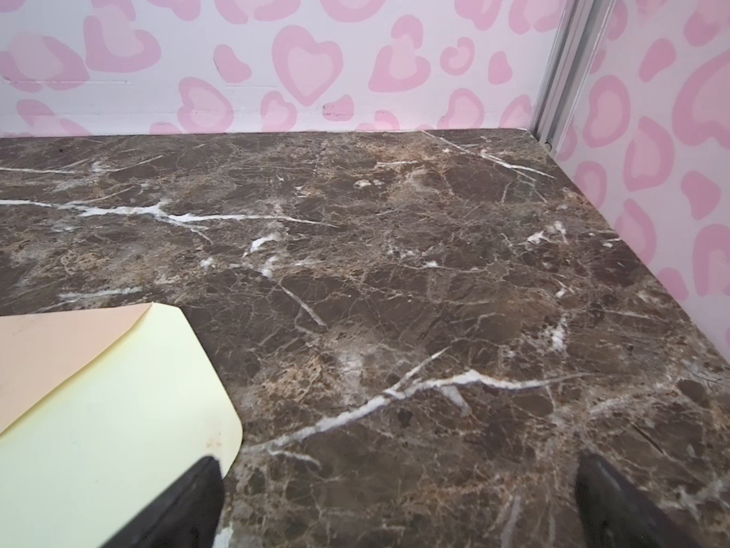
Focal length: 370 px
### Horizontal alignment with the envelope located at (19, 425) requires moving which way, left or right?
Left.

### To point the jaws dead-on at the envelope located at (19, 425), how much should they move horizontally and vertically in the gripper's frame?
Left 7.1 in / down 2.5 in.

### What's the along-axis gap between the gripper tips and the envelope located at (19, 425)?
About 2.4 in.

